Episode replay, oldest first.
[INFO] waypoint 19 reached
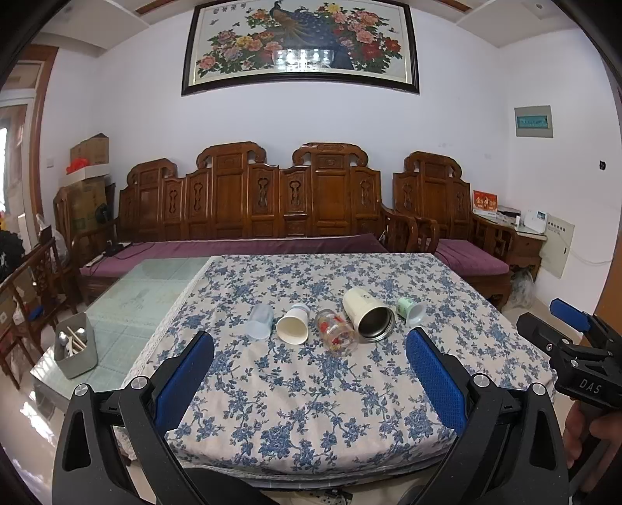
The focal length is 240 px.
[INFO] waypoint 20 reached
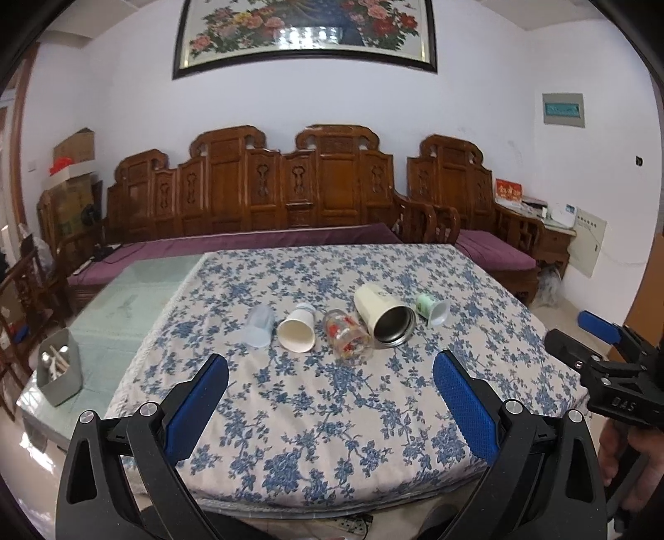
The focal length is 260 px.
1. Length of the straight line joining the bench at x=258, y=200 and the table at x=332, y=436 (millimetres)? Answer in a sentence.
The segment joining the bench at x=258, y=200 and the table at x=332, y=436 has a length of 1463 mm.
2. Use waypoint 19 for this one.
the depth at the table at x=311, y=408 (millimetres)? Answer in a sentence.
Relative to the camera, the table at x=311, y=408 sits at a depth of 358 mm.
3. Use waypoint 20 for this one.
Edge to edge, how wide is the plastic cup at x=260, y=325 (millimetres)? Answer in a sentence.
The true width of the plastic cup at x=260, y=325 is 54 mm.
